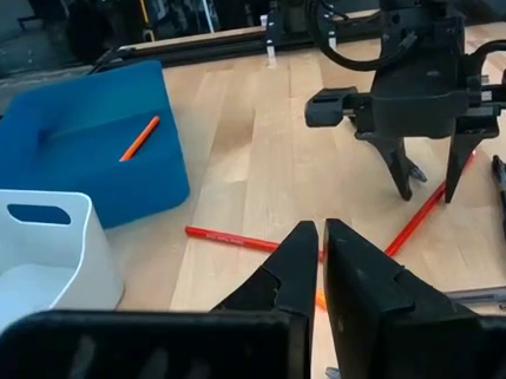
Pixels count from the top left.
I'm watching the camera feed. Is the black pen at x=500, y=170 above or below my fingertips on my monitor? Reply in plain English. The black pen at x=500, y=170 appears above the fingertips in the photo.
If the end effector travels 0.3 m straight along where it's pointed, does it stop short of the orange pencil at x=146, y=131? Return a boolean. True
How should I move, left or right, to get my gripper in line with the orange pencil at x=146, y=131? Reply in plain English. left
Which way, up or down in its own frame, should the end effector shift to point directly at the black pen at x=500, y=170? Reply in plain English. To aim directly at the black pen at x=500, y=170, the end effector must shift, in its own frame, down.
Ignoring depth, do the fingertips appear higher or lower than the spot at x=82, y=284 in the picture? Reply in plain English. The fingertips are higher in the picture.
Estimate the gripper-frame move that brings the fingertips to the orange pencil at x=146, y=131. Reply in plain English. Move the gripper 0.185 m left, 0.062 m down and 0.367 m forward.
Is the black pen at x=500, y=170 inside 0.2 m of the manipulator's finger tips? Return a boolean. False
